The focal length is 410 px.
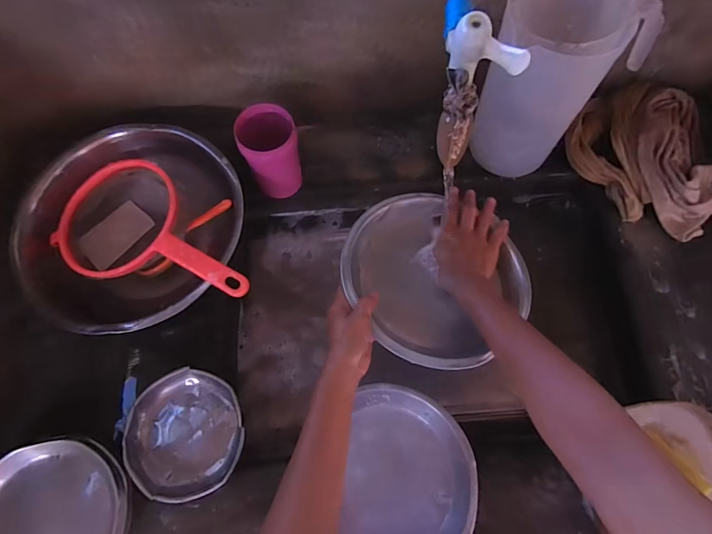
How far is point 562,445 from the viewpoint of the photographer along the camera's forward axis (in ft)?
1.199

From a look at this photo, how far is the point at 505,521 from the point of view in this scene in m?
0.532

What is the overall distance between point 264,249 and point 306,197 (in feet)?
0.424

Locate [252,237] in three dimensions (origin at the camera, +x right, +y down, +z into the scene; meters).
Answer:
(-0.193, -0.055, 0.757)

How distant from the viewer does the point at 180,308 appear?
54.9 centimetres

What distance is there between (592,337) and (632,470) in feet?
1.607

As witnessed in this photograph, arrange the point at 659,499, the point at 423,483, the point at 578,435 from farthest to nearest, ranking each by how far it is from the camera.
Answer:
1. the point at 423,483
2. the point at 578,435
3. the point at 659,499

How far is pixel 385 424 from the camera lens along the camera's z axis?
1.885 ft

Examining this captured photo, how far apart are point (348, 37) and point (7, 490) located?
0.774 m

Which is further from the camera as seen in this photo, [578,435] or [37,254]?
[37,254]

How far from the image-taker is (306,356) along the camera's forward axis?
2.240ft

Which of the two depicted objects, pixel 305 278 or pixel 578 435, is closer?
pixel 578 435

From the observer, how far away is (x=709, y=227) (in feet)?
2.125

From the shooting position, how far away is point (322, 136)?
731 millimetres

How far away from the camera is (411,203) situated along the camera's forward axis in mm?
537

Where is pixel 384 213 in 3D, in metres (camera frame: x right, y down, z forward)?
(0.038, -0.070, 0.532)

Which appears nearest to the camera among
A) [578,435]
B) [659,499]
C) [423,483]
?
[659,499]

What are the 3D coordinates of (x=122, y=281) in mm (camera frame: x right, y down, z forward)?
(-354, 22, 617)

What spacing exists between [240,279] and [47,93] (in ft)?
1.514

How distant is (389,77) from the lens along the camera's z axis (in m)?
0.652

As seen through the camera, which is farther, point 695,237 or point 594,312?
point 594,312

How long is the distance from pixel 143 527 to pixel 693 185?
0.932 metres

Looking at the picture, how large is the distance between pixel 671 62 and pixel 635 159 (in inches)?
6.63
